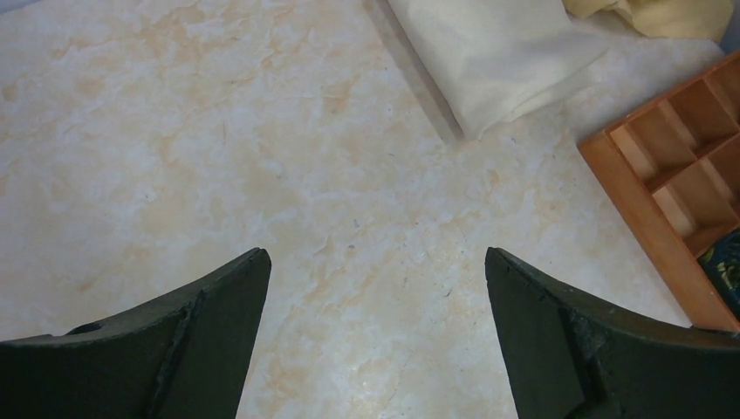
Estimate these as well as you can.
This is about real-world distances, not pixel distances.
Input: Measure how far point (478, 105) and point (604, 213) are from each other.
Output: 22 cm
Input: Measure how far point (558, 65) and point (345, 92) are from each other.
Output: 24 cm
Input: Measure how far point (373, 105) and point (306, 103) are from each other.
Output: 8 cm
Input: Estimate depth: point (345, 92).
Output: 44 cm
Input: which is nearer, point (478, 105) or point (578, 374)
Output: Point (578, 374)
